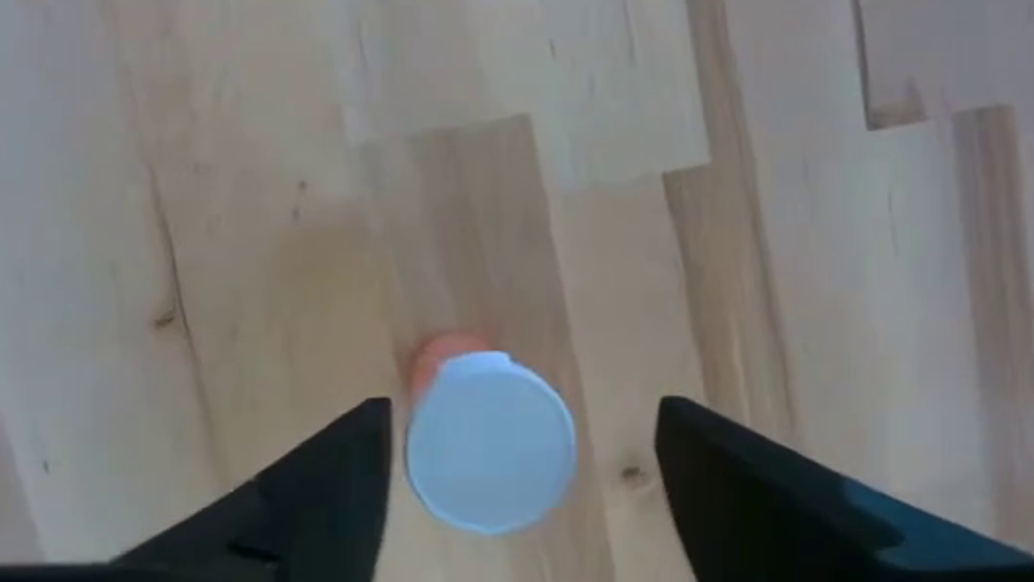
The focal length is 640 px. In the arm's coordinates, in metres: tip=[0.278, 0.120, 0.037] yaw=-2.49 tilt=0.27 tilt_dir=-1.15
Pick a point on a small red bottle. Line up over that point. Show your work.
Small red bottle: pixel (488, 441)
Where the gripper would land: (541, 432)
Gap right in the picture ≈ -0.010 m
Gap up in the picture ≈ 0.001 m
Picture right, in the arm's axes = (cos(yaw), sin(yaw)) = (cos(-2.49), sin(-2.49)) = (-0.795, -0.606)
Picture up, in the arm's axes = (-sin(yaw), cos(yaw)) = (0.606, -0.795)
Move = gap right * picture right + gap up * picture up = -0.010 * (-0.795, -0.606) + 0.001 * (0.606, -0.795) = (0.009, 0.005) m
Target = tip + move = (0.278, 0.120) + (0.009, 0.005) = (0.287, 0.125) m
Length of the move = sqrt(0.009^2 + 0.005^2) = 0.010 m
Already lined up (within 0.02 m)? 0.010 < 0.02, so yes
